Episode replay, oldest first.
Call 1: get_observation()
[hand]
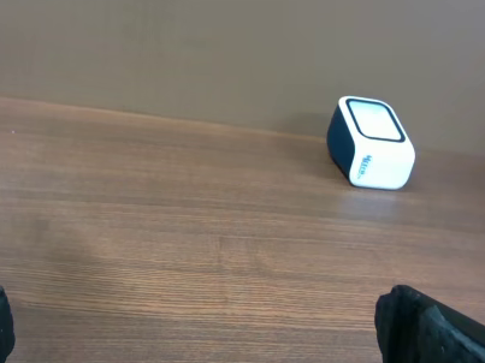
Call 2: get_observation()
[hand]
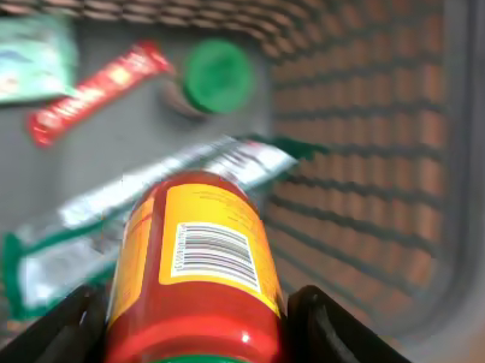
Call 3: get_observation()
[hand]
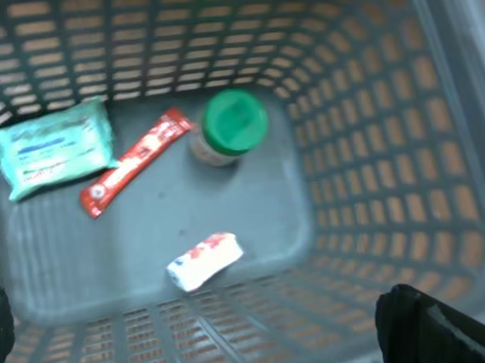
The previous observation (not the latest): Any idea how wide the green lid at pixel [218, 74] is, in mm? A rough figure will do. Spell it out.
sixty-eight millimetres
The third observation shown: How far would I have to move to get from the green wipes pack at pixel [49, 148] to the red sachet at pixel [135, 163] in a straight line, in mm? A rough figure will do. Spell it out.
ninety-one millimetres
